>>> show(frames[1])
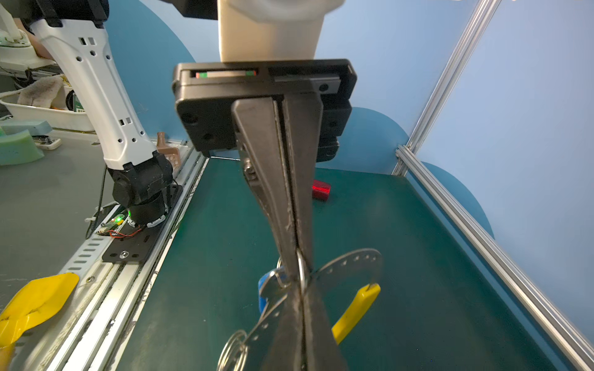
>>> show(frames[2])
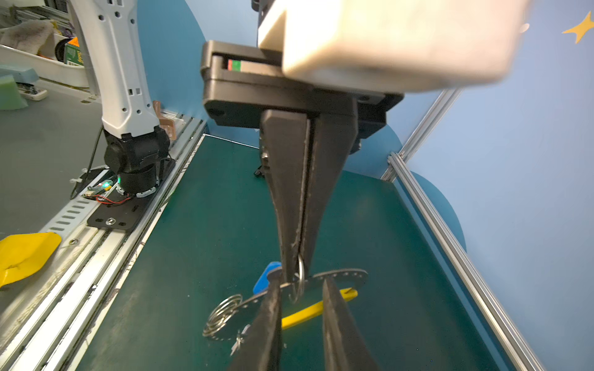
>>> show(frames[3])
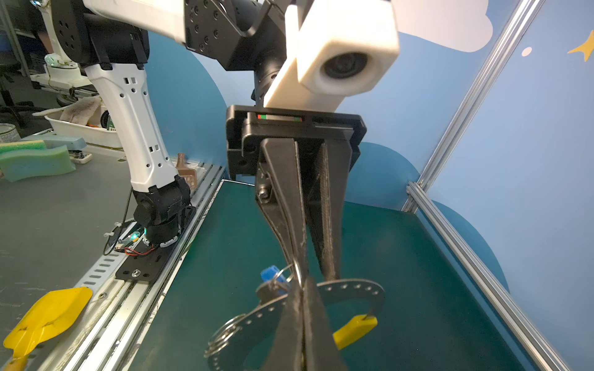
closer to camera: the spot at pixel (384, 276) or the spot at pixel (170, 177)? The spot at pixel (170, 177).
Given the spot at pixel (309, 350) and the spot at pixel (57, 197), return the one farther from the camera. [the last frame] The spot at pixel (57, 197).
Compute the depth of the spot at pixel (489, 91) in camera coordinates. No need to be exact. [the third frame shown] ~588mm.
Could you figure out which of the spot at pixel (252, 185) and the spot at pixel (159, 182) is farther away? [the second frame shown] The spot at pixel (252, 185).
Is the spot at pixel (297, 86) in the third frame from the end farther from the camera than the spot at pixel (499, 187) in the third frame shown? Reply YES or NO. NO.
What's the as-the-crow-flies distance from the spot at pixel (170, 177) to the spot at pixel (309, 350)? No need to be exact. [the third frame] ~432mm.
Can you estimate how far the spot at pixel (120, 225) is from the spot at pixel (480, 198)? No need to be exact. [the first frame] ~867mm.
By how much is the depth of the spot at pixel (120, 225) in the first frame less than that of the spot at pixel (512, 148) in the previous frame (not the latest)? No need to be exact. 74mm.
